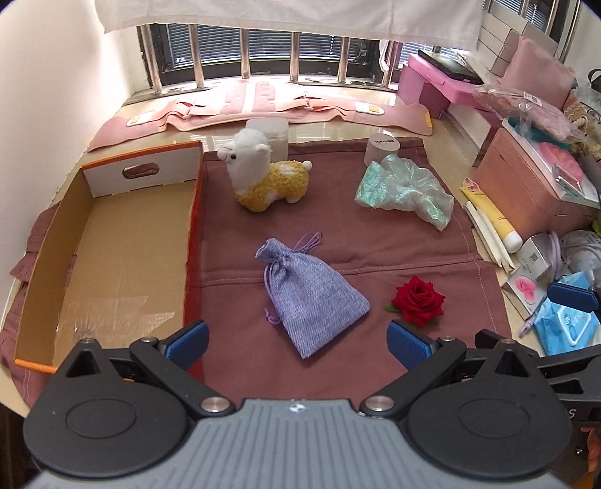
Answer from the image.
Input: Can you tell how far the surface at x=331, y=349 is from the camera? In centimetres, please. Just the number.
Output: 28.5
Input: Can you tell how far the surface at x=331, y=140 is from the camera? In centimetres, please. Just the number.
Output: 47.7
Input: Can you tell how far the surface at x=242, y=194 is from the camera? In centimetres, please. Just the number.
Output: 36.0
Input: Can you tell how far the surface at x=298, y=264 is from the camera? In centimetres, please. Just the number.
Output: 30.0
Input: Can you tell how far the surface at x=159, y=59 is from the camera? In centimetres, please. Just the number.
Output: 63.2
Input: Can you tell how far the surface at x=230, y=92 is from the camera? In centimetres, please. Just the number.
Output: 61.8
